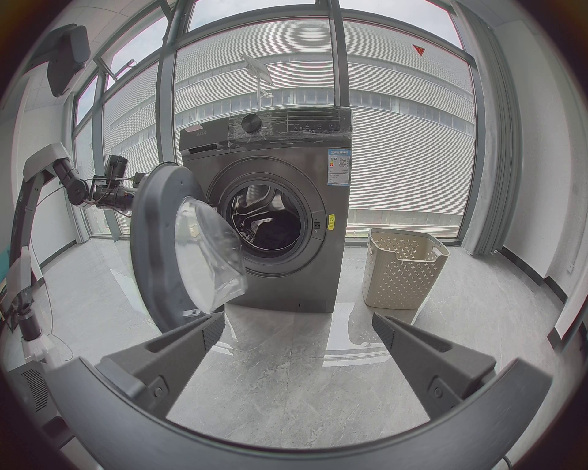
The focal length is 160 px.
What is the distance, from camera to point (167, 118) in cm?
96.2

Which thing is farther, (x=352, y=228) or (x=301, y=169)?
(x=352, y=228)

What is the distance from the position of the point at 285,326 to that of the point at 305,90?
1.50 m

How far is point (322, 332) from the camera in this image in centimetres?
63.0

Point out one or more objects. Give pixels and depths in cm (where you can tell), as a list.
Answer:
- machine (269,159): 45.3 cm
- white wall (552,153)
- cream laundry basket (401,268): 59.8 cm

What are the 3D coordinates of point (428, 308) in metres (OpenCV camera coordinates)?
(0.730, 0.403, 0.658)

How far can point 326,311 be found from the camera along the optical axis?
0.70m

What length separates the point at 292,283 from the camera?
645mm

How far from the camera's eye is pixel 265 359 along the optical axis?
1.694 ft

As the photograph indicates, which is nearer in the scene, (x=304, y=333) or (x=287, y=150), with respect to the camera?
(x=287, y=150)

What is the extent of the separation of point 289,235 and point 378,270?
422 mm

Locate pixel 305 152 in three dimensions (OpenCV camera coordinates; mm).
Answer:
(31, -241, 432)

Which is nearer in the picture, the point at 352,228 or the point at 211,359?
the point at 211,359

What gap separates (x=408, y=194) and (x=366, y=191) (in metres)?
0.39

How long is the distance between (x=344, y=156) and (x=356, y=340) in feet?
2.33

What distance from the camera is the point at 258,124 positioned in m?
0.40

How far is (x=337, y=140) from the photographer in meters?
0.41

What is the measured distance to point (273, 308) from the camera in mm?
732
